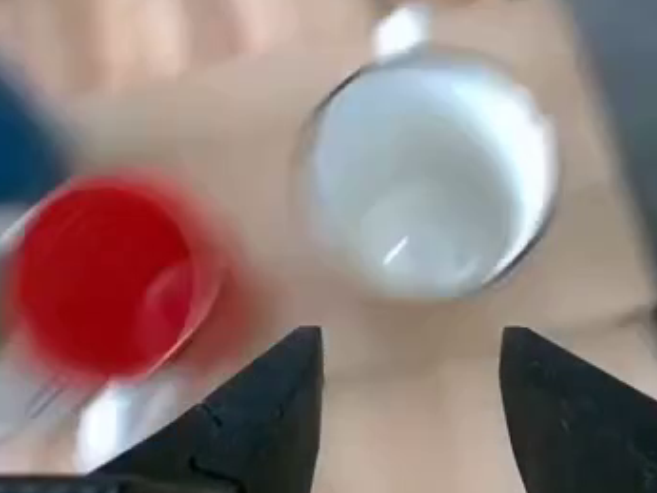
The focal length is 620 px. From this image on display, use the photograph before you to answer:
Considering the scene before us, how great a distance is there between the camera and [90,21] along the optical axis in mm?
456

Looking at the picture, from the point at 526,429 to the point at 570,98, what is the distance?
29.8 centimetres

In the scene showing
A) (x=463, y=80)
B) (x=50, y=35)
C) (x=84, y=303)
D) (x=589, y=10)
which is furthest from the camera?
(x=589, y=10)

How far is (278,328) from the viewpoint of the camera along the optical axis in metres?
0.336

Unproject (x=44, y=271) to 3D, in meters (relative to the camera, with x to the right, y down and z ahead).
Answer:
(-0.114, 0.010, 0.255)

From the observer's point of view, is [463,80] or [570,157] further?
[570,157]

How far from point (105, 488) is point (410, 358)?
297 mm

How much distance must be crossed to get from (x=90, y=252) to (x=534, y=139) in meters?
0.184

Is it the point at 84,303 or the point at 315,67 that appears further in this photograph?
the point at 315,67

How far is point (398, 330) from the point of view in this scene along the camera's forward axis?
0.327m

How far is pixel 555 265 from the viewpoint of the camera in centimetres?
32.3

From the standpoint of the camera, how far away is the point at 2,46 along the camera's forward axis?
0.461 m

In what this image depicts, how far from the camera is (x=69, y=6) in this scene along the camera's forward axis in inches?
18.19

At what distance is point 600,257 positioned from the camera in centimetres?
32.0

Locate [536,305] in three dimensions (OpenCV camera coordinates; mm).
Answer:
(110, 31, 320)

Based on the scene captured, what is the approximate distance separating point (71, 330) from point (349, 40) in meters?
0.231

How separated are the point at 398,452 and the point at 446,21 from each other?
25.7 centimetres

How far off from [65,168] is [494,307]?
25.2cm

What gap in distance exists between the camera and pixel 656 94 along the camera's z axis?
1.209m

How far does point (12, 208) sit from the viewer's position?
1.046 feet

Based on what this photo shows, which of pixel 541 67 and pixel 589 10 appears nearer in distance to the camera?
pixel 541 67

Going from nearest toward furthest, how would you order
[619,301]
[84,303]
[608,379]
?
1. [608,379]
2. [84,303]
3. [619,301]

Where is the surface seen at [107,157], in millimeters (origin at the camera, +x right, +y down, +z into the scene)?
(-131, -53, 376)
